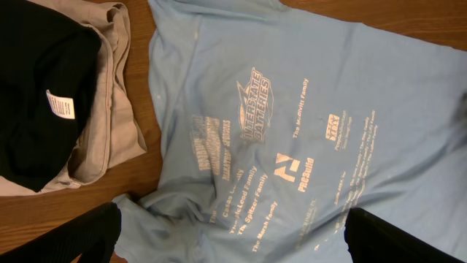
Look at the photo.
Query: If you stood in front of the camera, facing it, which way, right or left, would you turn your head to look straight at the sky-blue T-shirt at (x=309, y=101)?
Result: left
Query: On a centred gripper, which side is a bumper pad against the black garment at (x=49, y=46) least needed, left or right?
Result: right
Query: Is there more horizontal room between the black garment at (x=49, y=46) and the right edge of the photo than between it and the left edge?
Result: yes
